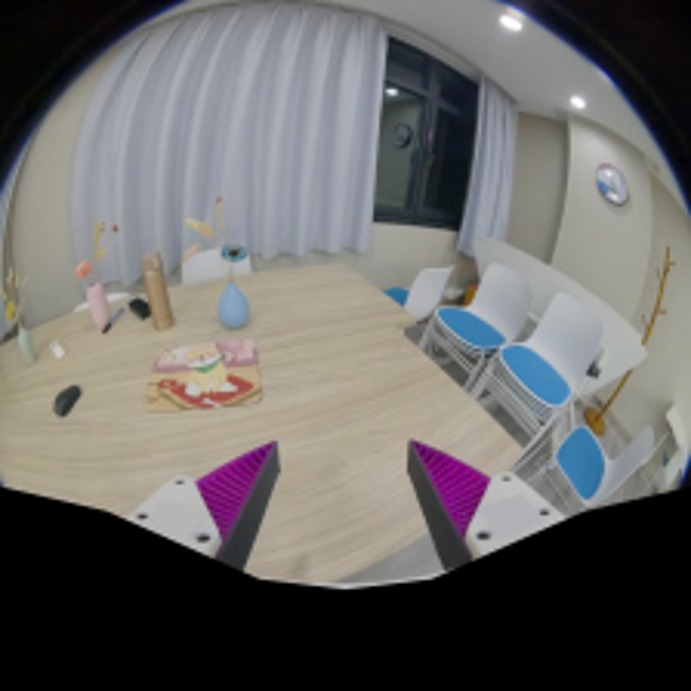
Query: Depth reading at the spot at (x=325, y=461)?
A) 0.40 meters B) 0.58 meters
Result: A) 0.40 meters
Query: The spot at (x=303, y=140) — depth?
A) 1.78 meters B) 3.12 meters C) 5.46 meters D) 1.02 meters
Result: D) 1.02 meters
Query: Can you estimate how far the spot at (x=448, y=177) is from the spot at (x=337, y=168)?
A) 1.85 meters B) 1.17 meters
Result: B) 1.17 meters
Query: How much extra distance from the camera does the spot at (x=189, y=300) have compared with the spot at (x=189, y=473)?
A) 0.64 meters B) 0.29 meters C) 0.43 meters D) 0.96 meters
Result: C) 0.43 meters
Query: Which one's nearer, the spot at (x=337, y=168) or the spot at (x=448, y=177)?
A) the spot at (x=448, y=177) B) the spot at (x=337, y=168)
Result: B) the spot at (x=337, y=168)
